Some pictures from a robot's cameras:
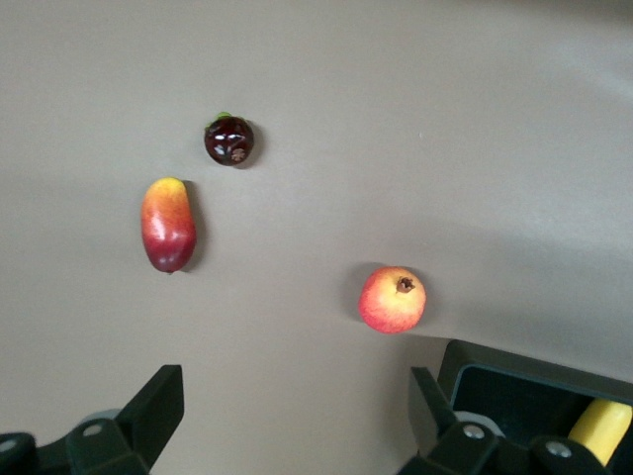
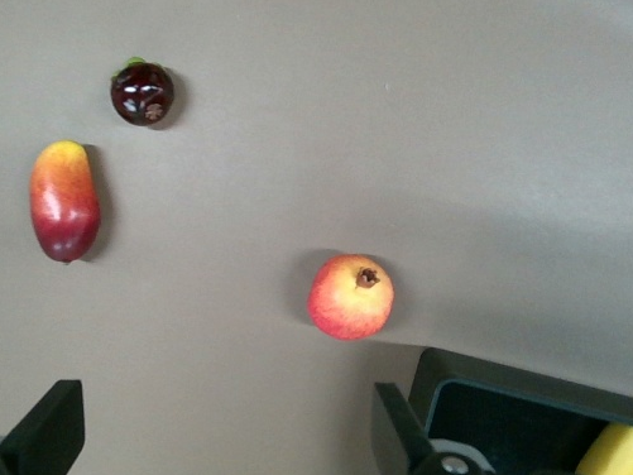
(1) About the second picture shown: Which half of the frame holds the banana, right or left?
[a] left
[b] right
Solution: [b] right
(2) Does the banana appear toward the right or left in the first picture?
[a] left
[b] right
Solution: [b] right
